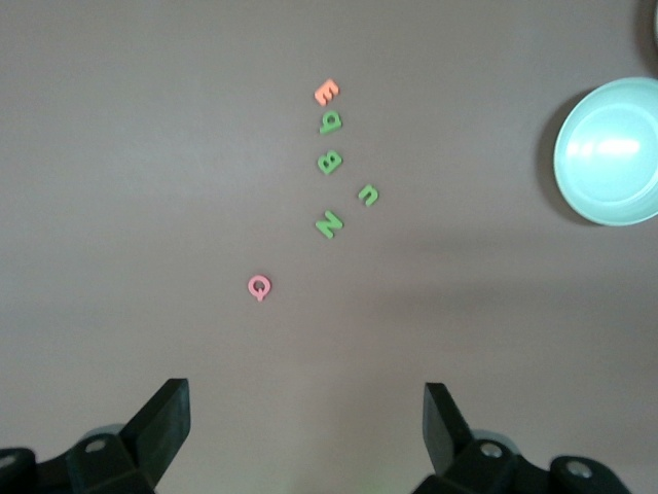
Figure out if the end effector must move up or down in its own image frame to point at the small green letter near 325,226.
Options: down | up

up

How much more forward travel do the fingers need to be level with the small green letter near 325,226?
Options: 44 centimeters | 27 centimeters

44 centimeters

